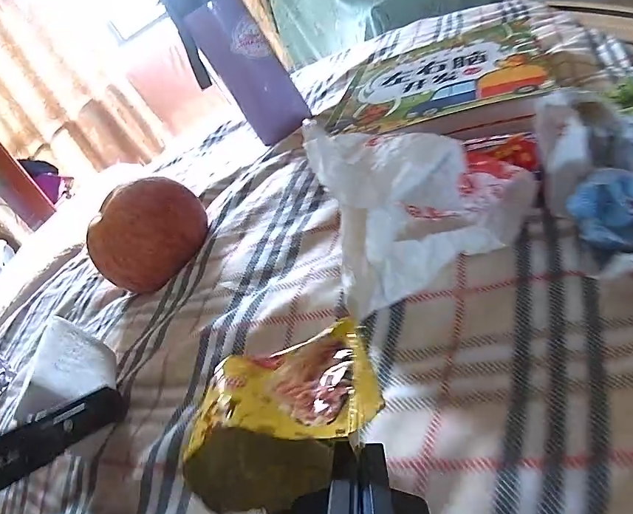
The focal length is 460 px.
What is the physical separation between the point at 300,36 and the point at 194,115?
171.9cm

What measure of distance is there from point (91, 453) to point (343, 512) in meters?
0.190

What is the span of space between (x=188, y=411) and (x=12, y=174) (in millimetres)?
2615

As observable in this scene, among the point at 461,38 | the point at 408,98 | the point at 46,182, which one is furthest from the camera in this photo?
the point at 46,182

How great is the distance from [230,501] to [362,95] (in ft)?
1.004

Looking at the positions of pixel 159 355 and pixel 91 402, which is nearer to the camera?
pixel 91 402

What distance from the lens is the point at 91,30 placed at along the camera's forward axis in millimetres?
2939

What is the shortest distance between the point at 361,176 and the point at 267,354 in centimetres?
9.2

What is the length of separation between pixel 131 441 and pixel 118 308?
15.6 centimetres

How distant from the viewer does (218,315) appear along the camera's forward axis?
0.253m

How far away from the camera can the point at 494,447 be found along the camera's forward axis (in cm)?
11.5

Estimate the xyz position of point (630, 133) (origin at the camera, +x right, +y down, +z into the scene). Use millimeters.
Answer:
(111, -50, 132)

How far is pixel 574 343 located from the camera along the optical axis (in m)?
0.129

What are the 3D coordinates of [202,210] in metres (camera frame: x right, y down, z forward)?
(-0.089, -0.039, 0.351)

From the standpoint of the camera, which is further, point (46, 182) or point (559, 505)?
point (46, 182)

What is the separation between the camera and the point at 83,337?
9.27 inches

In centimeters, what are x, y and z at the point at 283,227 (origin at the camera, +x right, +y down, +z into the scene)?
(-2.1, -1.9, 29.1)

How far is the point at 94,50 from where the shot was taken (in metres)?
3.046

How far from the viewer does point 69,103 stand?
3.193 metres

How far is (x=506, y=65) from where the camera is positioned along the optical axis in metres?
0.273

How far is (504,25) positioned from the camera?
33.1 centimetres

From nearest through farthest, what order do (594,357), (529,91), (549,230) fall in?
1. (594,357)
2. (549,230)
3. (529,91)

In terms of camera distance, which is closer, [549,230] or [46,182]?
[549,230]
